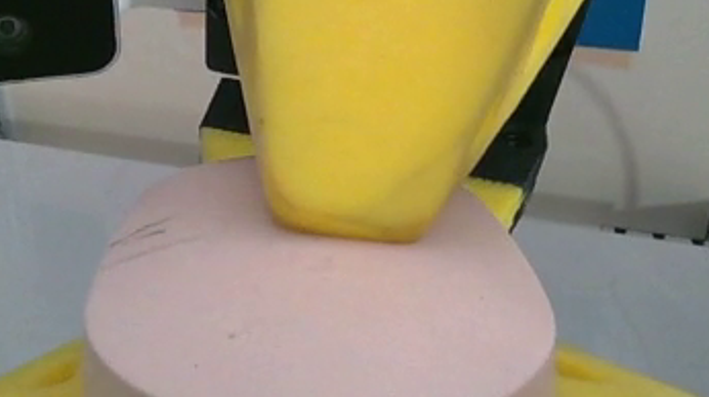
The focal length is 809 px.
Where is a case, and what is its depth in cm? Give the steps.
Position in the image: (318, 312)
Edges: (84, 368), (551, 368)
Size in the image = 551 - 84 = 467 px
Actual size ≈ 3.6 cm
Depth = focal length * actual size / size in the image = 809 * 3.6 / 467 = 6.2 cm
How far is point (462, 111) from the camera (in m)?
0.070
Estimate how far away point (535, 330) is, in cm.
6.4
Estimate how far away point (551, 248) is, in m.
0.614
